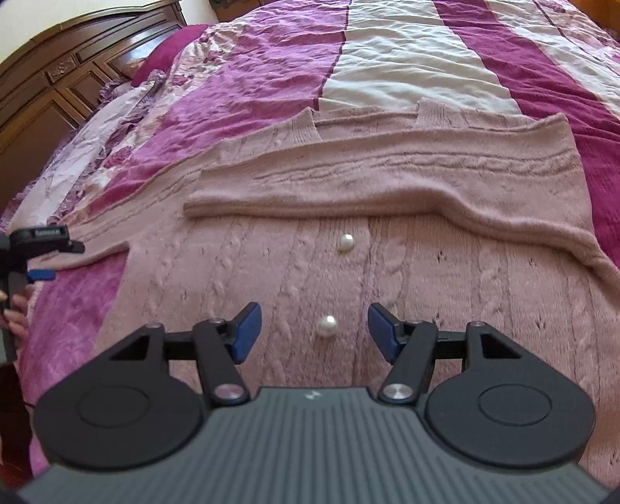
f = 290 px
the bedspread at [271, 77] range from camera (centimetres) = 55.1
distance from camera to point [325, 274] (centimetres) = 20.0
distance point [530, 258] to point [359, 205] (centimetres) = 14.1
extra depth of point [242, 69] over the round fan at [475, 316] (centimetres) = round fan not visible
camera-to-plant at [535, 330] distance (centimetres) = plant not found
